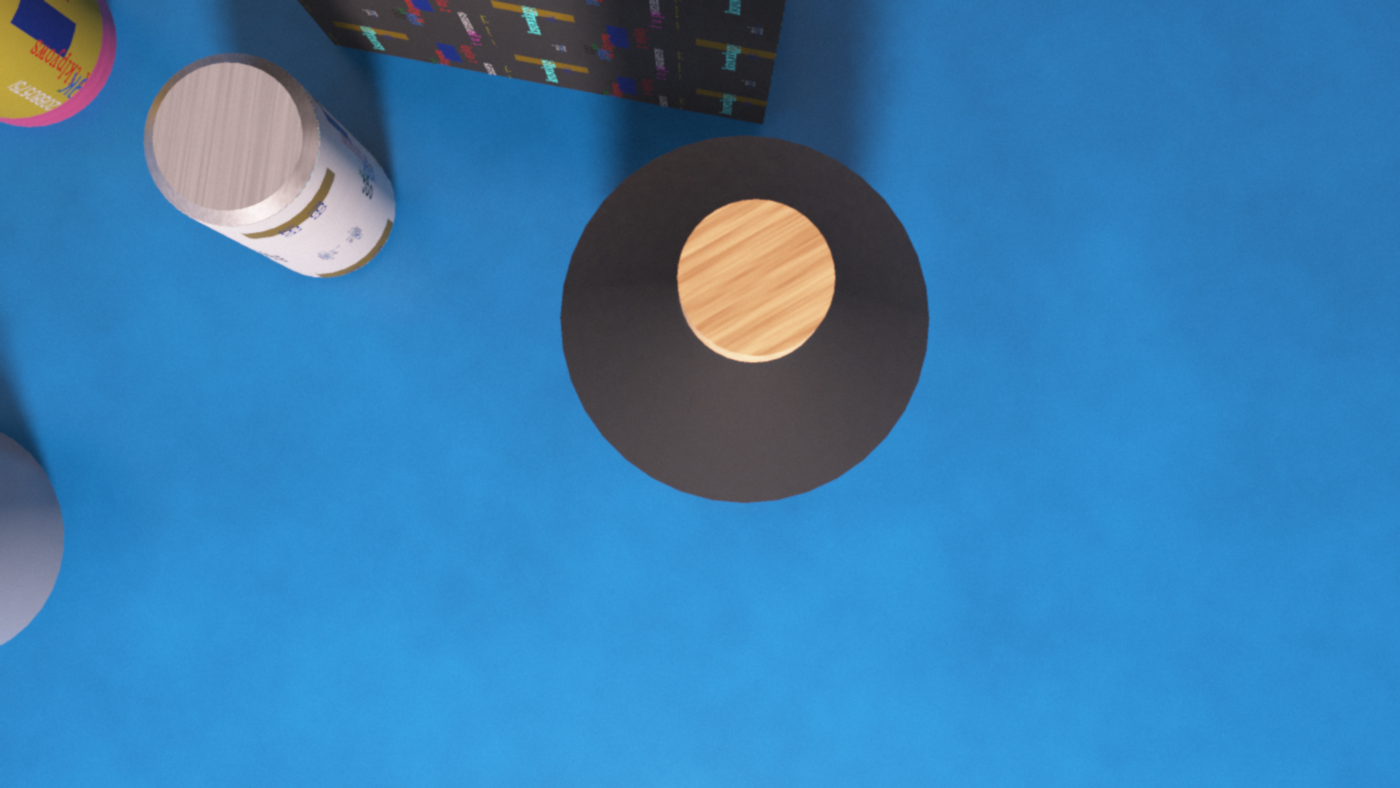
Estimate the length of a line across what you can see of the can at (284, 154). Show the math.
Real span: about 5.0 cm
Edge pixels: (212, 227), (327, 112)
Span in pixels = sqrt((327 - 212)^2 + (227 - 112)^2) = 163 px
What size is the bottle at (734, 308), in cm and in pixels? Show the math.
Real span: about 8.6 cm
Edge pixels: (615, 189), (874, 448)
Span in pixels = sqrt((874 - 615)^2 + (448 - 189)^2) = 366 px
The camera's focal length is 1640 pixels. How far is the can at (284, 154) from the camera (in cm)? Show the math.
Depth = focal length * real span / span in pixels = 1640 * 5.0 / 163 = 50.3 cm
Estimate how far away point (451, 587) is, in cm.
62.0
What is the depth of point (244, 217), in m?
0.494
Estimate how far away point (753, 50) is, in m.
0.525
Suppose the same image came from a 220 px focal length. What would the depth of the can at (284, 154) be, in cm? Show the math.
Depth = focal length * real span / span in pixels = 220 * 5.0 / 163 = 6.7 cm
